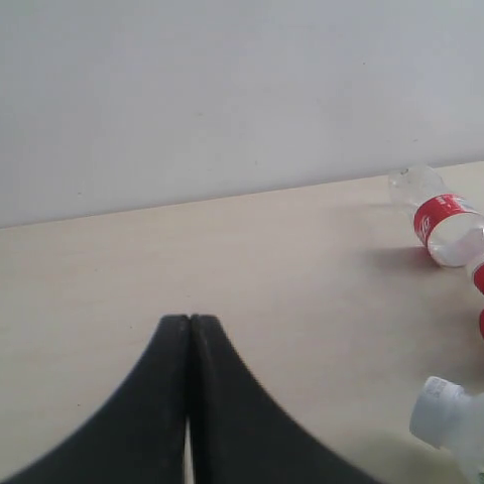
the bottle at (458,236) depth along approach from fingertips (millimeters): 340
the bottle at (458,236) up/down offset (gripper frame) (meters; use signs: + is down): 0.110
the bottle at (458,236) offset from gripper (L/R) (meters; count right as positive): 0.255
